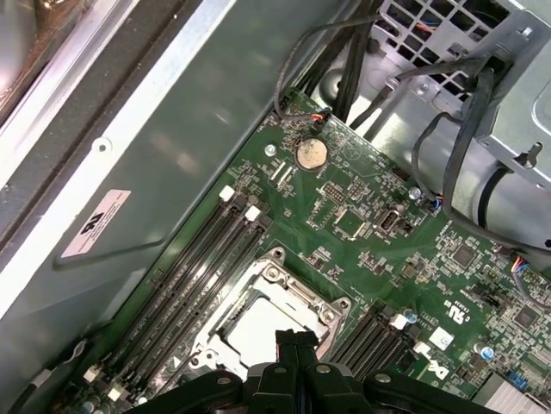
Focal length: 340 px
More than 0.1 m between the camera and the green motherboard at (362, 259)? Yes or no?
Yes
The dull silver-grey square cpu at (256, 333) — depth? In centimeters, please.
22.4
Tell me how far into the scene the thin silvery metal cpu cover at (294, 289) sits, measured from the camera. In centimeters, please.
22.5
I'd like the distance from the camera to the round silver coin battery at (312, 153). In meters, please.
0.224
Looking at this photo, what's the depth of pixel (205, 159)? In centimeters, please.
19.0
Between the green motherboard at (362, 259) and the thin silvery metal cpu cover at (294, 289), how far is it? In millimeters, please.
51
